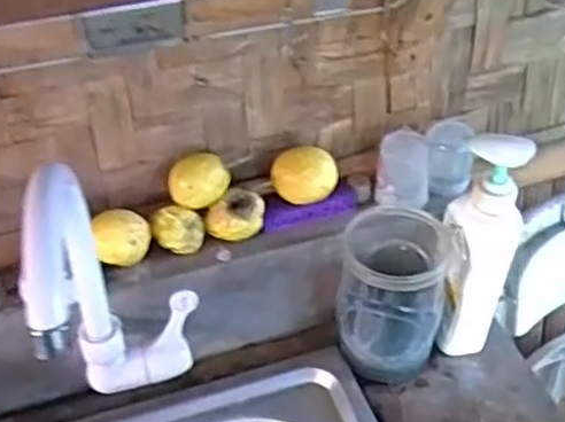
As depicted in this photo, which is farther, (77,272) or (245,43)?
(245,43)

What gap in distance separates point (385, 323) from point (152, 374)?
0.22 meters

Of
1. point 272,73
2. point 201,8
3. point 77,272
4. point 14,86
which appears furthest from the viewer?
point 272,73

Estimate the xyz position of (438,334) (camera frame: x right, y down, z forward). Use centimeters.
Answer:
(15.5, 12.3, 77.2)

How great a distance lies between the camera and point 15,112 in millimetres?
661

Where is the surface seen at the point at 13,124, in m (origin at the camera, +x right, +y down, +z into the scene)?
(-0.232, -0.075, 0.664)

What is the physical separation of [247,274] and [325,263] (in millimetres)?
77

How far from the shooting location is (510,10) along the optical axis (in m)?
0.78

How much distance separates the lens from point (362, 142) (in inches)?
31.36

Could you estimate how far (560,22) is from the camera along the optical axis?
2.659 feet

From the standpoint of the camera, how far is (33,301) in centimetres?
40.9

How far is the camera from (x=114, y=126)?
71.2 cm

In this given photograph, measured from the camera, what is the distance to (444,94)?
2.620 ft

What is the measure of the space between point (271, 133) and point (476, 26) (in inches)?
8.91

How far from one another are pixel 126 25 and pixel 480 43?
44.0cm

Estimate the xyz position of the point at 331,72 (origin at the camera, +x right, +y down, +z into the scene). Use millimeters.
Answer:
(47, -133, 752)

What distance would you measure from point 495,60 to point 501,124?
80 millimetres

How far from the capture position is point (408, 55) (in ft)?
2.45

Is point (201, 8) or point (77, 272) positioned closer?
point (201, 8)

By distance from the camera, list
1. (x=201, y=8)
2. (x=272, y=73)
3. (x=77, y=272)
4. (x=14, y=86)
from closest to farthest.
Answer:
1. (x=201, y=8)
2. (x=77, y=272)
3. (x=14, y=86)
4. (x=272, y=73)

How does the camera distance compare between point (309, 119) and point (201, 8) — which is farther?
point (309, 119)

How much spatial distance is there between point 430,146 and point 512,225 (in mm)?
124

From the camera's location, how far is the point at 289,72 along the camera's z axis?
73.9 centimetres
